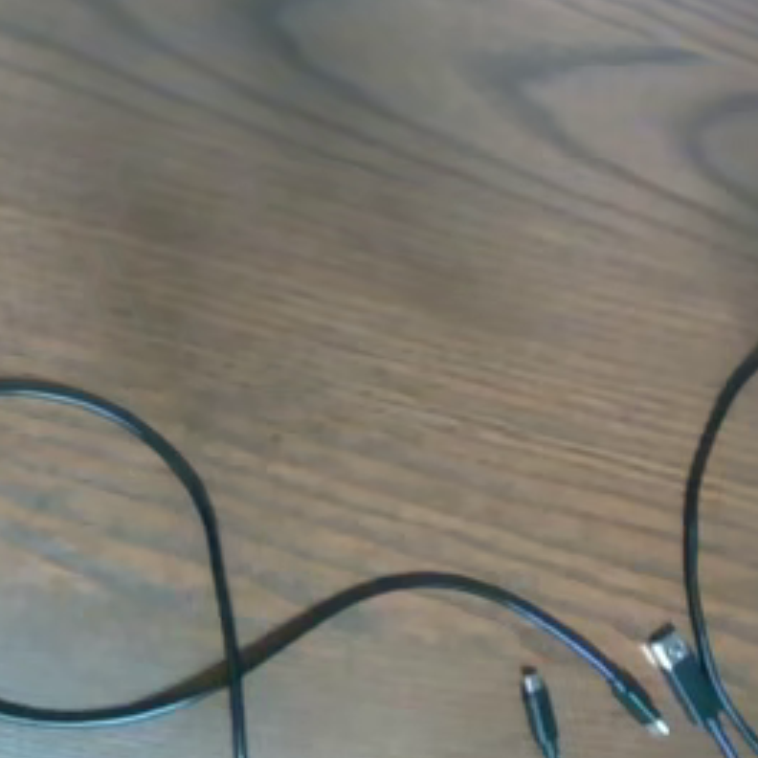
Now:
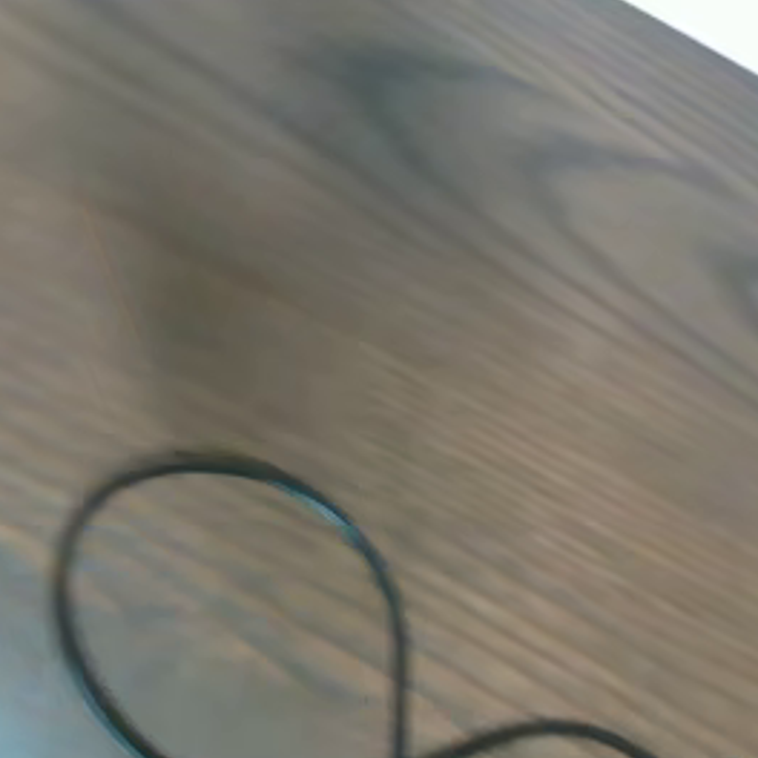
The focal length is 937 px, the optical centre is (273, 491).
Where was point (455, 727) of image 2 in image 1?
[289, 604]
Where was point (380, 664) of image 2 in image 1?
[198, 557]
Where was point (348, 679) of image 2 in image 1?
[167, 578]
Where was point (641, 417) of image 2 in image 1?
[428, 247]
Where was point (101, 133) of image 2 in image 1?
out of view
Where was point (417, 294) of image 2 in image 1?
[162, 167]
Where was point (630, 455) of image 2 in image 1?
[423, 288]
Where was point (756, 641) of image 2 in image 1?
[592, 452]
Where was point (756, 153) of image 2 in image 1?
out of view
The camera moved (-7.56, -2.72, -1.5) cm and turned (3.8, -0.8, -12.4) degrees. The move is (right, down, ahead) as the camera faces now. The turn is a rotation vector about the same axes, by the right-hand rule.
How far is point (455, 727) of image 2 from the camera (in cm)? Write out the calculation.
Match in image 1: (289, 604)
Lens distortion: small
Without the rotation = (289, 604) rotated by (-3.8, 0.8, 12.4) degrees = (271, 669)
Parallax in x = 271 - 455 = -184 px
Pixels from centre = 271 - 273 = -2 px
Depth = (focal length * move right - pixels from centre * move ahead) / parallax = (937 * (-7.56) - (-2) * (-1.5)) / (-184) = (-7083.72 - 3) / (-184) = -7086.72 / (-184) = 38.5 cm
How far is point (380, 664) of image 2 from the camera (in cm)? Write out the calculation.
Match in image 1: (198, 557)
Lens distortion: small
Without the rotation = (198, 557) rotated by (-3.8, 0.8, 12.4) degrees = (191, 603)
Parallax in x = 191 - 380 = -189 px
Pixels from centre = 191 - 273 = -82 px
Depth = (focal length * move right - pixels from centre * move ahead) / parallax = (937 * (-7.56) - (-82) * (-1.5)) / (-189) = (-7083.72 - 123) / (-189) = -7206.72 / (-189) = 38.1 cm
